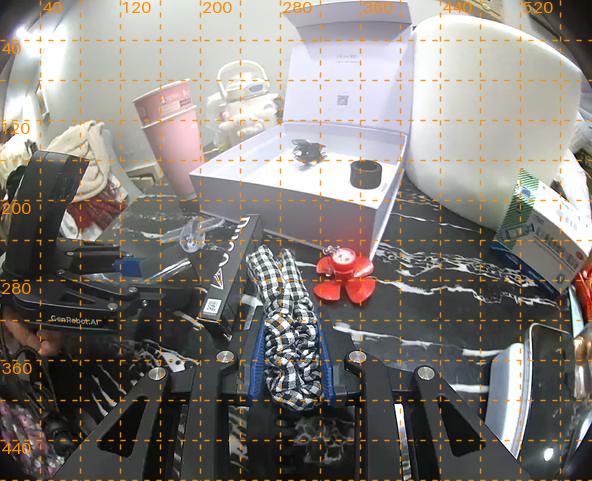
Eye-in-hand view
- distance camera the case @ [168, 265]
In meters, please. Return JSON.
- {"estimate_m": 0.166}
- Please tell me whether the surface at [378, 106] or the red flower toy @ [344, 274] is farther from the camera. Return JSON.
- {"estimate": "surface at [378, 106]"}
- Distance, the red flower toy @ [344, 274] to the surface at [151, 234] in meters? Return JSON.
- {"estimate_m": 0.255}
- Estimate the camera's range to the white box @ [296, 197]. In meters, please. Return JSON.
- {"estimate_m": 0.185}
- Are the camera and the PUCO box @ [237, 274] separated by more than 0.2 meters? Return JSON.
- {"estimate": false}
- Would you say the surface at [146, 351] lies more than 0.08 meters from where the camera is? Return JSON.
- {"estimate": true}
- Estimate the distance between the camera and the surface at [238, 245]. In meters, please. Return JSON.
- {"estimate_m": 0.192}
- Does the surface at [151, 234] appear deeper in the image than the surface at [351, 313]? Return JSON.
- {"estimate": true}
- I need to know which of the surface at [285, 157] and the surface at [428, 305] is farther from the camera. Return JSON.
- {"estimate": "surface at [285, 157]"}
